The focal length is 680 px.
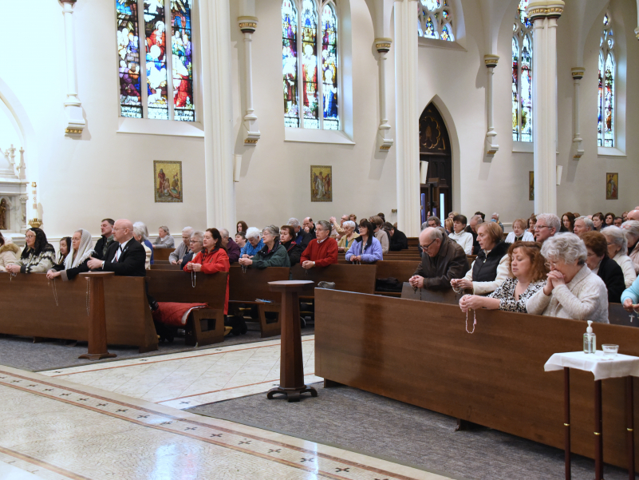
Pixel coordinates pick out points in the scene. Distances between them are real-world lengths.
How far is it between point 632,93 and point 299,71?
12710mm

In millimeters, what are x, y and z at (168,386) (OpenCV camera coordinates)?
(-1228, 1189, 5525)

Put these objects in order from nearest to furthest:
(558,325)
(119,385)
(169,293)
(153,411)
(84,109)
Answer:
1. (558,325)
2. (153,411)
3. (119,385)
4. (169,293)
5. (84,109)

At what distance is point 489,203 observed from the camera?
19556 mm

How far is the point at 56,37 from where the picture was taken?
44.0ft

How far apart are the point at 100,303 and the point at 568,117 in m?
18.2

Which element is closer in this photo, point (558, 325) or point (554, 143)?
point (558, 325)

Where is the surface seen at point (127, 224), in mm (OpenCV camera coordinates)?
(-2043, -170, 7211)

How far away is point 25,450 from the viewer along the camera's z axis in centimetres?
399

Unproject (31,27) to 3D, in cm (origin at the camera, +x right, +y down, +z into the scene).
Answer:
(-561, -413, 1322)

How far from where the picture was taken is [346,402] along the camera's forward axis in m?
5.01

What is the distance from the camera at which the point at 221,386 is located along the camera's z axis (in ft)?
18.0

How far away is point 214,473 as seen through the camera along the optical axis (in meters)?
3.53

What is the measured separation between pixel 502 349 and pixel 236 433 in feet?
5.60

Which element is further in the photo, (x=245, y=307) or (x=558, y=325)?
(x=245, y=307)

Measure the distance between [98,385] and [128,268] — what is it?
5.84 ft

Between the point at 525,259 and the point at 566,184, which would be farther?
the point at 566,184

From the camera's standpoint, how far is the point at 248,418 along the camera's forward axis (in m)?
4.57

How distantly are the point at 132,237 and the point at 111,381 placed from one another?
204cm

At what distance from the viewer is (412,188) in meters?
13.2

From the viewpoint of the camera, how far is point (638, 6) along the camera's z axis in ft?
53.7

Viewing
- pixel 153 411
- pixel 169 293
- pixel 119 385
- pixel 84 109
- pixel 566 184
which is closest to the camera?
pixel 153 411

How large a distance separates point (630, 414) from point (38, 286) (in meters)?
6.62
